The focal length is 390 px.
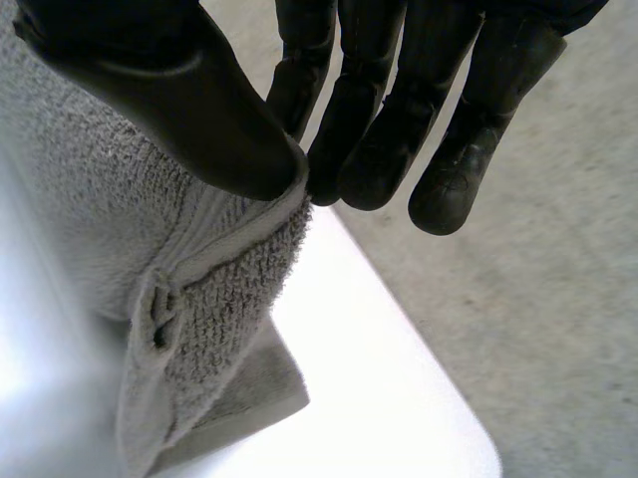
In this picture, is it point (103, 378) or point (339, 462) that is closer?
point (103, 378)

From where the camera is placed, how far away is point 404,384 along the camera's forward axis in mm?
561

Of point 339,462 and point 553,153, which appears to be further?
point 553,153

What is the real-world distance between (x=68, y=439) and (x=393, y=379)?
1.361 ft

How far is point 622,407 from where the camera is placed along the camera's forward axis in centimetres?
56.8

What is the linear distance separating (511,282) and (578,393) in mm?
191

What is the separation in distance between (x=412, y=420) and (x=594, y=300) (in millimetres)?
326

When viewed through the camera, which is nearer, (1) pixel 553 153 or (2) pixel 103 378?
(2) pixel 103 378

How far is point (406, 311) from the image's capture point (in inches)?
28.00

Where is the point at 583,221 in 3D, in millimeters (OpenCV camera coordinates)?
(396, -21, 574)

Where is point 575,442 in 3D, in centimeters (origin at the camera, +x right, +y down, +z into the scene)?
(40.1, 32.0, 60.0)

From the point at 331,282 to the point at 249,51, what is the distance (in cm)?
55.0

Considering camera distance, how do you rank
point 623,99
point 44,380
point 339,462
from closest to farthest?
point 44,380
point 339,462
point 623,99

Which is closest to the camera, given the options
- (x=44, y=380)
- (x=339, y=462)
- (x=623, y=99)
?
(x=44, y=380)

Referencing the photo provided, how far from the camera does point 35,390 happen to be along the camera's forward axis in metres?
0.238

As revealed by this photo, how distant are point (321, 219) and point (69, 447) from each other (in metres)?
0.521

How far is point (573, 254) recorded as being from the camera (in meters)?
0.583

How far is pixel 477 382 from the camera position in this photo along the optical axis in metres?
0.664

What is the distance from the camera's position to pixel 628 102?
53.9cm

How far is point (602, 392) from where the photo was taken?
22.77 inches

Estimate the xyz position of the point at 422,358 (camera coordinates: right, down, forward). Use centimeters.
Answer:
(17.8, 20.6, 65.3)

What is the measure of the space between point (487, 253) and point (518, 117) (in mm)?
219

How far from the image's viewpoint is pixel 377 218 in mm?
726
